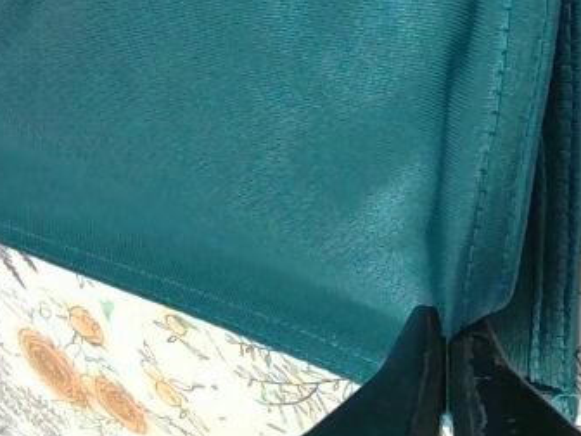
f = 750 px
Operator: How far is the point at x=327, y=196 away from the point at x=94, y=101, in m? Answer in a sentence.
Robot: The Euclidean distance from the point at x=327, y=196 to the point at x=94, y=101 measures 0.074 metres.
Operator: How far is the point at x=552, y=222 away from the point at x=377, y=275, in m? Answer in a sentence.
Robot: The Euclidean distance from the point at x=552, y=222 to the point at x=377, y=275 measures 0.050 metres.
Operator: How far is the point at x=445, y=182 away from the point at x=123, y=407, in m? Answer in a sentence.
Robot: The Euclidean distance from the point at x=445, y=182 to the point at x=123, y=407 measures 0.203 metres.
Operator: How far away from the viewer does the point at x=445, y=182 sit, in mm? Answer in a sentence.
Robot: The estimated depth of the point at x=445, y=182 from the camera is 134 millimetres.
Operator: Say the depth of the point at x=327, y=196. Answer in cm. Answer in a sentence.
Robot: From the viewpoint of this photo, the point at x=327, y=196 is 15.9 centimetres away.
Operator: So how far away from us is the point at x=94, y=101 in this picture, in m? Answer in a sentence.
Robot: From the lens, the point at x=94, y=101 is about 0.201 metres away.
